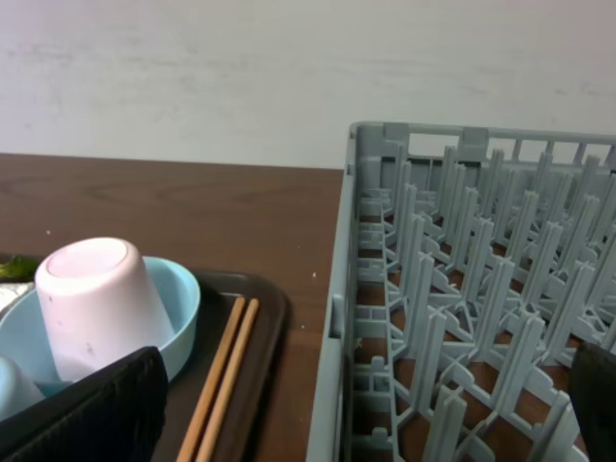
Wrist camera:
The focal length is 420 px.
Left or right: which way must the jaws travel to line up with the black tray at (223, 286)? Left, as far as I can tell.
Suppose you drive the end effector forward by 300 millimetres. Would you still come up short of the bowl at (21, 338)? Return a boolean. False
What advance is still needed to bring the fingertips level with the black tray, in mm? 241 millimetres more.
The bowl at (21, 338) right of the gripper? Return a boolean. False
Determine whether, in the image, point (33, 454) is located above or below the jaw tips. Point (33, 454) appears below the jaw tips in the image.
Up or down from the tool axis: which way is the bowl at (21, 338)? It's down in the gripper's frame.
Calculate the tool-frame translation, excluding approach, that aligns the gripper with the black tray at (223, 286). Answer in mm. It's 120 millimetres left and 128 millimetres down.
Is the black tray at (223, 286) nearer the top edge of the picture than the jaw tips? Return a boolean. True.
